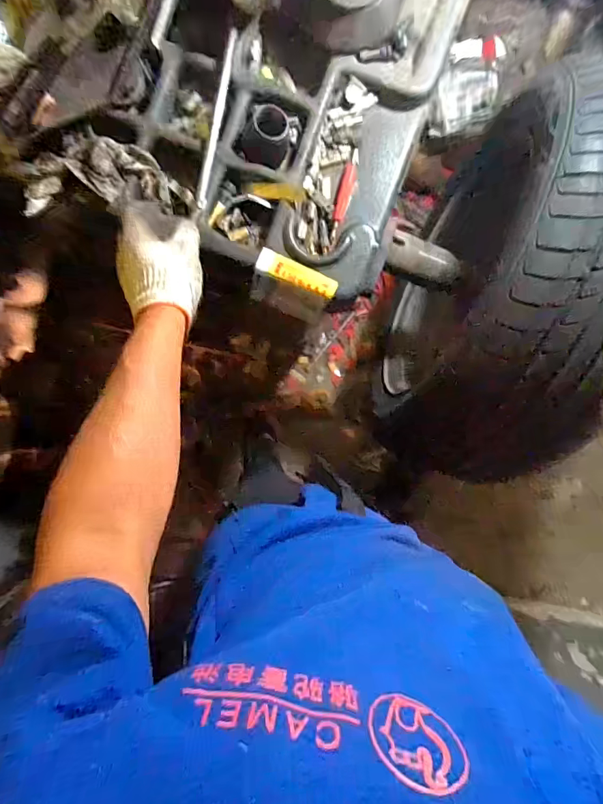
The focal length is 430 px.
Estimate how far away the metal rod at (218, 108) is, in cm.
52.9
